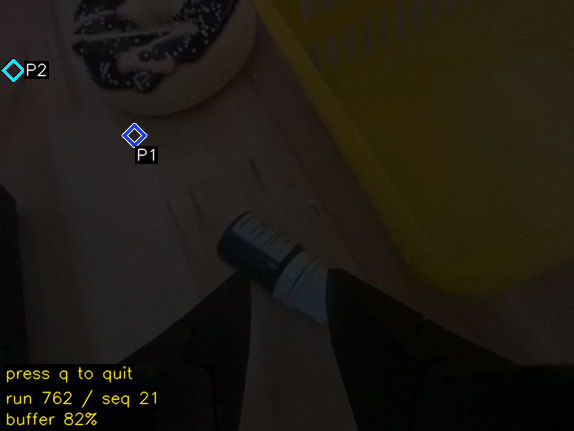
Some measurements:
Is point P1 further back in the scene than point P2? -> no
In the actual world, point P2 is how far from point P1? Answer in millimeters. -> 101 mm
